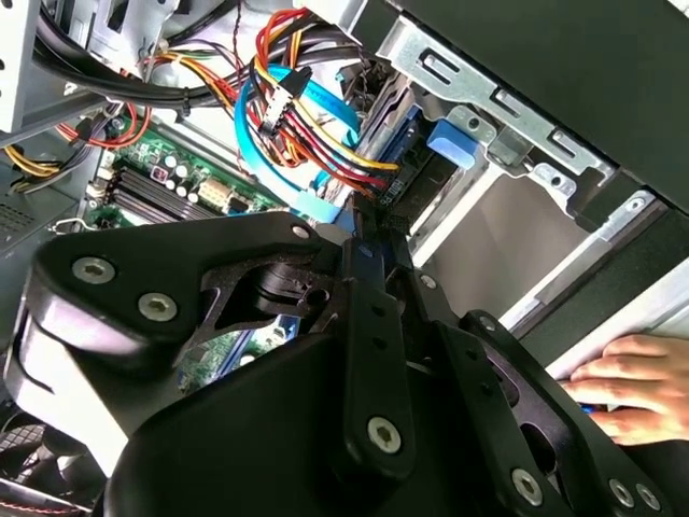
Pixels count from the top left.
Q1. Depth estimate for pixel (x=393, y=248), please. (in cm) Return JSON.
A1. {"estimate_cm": 13.7}

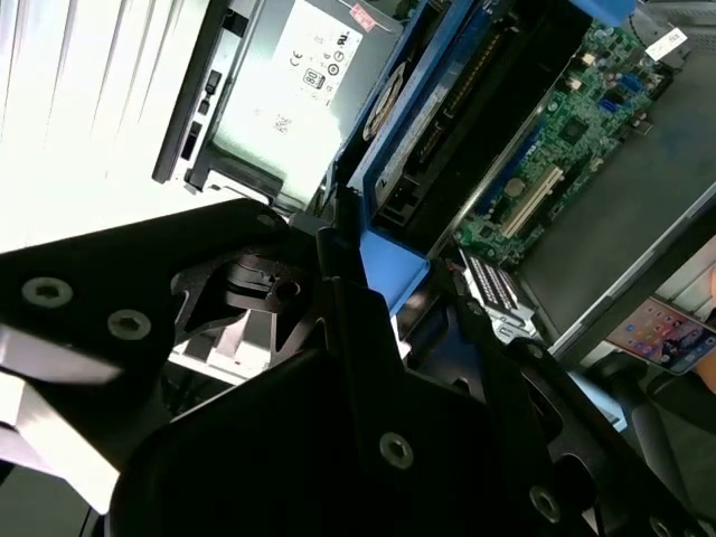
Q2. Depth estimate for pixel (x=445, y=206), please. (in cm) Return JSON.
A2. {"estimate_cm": 13.4}

